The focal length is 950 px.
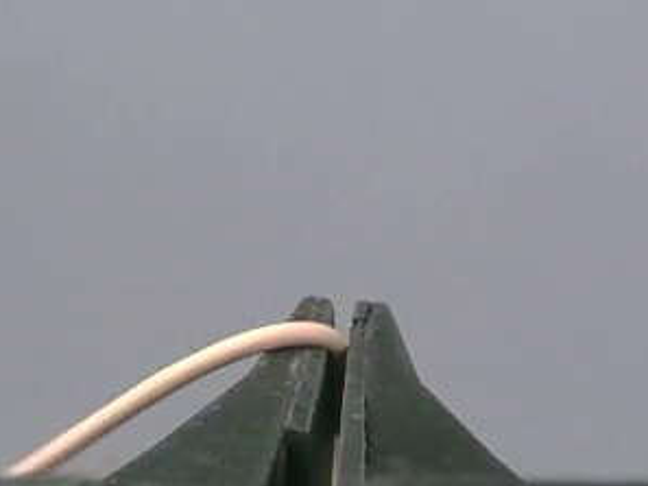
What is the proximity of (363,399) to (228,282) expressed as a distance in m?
0.487

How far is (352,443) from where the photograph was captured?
0.292 feet

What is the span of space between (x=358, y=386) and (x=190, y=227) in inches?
18.50

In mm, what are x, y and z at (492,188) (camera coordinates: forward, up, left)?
(549, 32, -99)

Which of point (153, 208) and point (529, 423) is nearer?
point (153, 208)

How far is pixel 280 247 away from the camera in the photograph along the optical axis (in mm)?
571

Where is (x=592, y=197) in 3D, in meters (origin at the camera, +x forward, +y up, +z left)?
(0.550, 0.027, -0.159)

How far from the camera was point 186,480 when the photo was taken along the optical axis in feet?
0.262

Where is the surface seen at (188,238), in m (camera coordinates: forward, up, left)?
(0.569, 0.003, 0.080)

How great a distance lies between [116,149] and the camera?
544 mm

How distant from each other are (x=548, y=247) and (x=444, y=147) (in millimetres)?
93

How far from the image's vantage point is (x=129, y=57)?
519 millimetres

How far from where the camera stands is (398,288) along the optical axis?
22.92 inches

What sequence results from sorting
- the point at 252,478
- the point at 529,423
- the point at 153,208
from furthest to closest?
1. the point at 529,423
2. the point at 153,208
3. the point at 252,478

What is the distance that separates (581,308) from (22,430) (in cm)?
37.1

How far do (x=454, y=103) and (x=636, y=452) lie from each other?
0.283 metres

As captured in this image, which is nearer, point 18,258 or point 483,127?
point 483,127

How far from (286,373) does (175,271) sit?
0.478m

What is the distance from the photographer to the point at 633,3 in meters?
0.497

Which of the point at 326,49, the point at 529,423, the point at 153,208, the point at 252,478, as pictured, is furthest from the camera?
the point at 529,423

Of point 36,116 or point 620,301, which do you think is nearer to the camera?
point 36,116

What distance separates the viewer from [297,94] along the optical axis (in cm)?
52.6

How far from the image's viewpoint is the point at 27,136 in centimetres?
54.2
